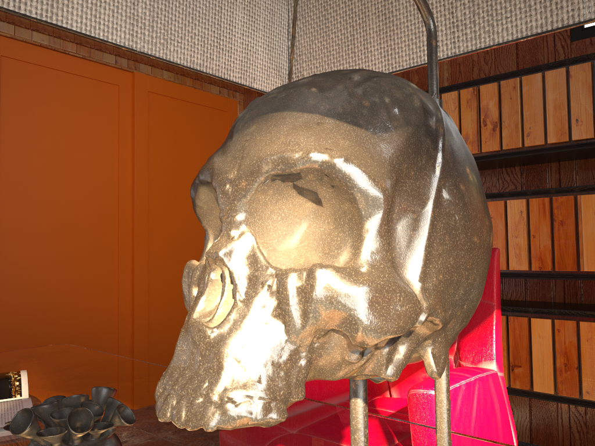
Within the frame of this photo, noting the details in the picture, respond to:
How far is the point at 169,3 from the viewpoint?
1.19 ft

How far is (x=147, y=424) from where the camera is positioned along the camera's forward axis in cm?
97

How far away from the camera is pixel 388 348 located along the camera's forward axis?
20cm

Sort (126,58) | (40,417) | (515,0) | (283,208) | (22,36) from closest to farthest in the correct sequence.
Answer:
1. (283,208)
2. (515,0)
3. (40,417)
4. (22,36)
5. (126,58)

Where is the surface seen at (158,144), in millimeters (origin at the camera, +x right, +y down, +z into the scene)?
(-889, -505, 3306)

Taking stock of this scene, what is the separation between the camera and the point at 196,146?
354cm

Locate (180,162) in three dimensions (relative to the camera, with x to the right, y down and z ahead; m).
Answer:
(-0.78, -0.40, 3.43)

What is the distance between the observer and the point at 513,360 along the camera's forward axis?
226 centimetres

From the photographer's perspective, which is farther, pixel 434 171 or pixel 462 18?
pixel 462 18

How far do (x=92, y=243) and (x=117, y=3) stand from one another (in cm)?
285

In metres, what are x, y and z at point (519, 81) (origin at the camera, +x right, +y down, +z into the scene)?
(0.99, -0.63, 2.29)

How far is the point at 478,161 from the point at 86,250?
216cm

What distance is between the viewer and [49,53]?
2.81 meters

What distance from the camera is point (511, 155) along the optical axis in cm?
231

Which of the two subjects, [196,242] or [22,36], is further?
[196,242]

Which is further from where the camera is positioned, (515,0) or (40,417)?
(40,417)

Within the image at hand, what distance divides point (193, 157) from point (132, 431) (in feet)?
8.99

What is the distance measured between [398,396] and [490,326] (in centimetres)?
51

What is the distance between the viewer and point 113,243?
3063mm

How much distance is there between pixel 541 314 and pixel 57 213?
248 centimetres

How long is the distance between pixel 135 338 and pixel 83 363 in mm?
1662

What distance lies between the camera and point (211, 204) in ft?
0.76

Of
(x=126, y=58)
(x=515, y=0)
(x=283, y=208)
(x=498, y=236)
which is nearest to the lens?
(x=283, y=208)
